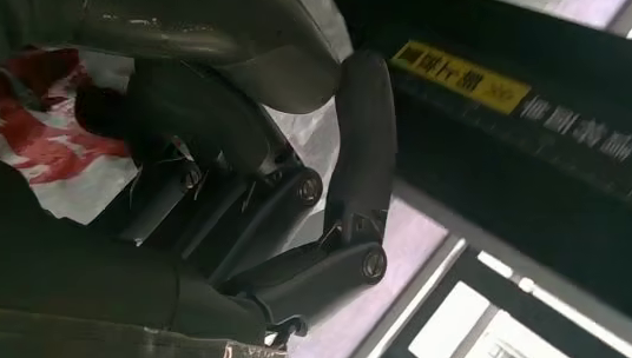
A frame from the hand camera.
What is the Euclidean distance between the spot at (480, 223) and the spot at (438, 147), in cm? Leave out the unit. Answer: 5.0
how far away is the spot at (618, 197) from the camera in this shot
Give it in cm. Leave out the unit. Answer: 23.0
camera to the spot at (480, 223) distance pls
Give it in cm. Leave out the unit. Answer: 24.7
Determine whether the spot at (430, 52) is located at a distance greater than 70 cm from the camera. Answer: no
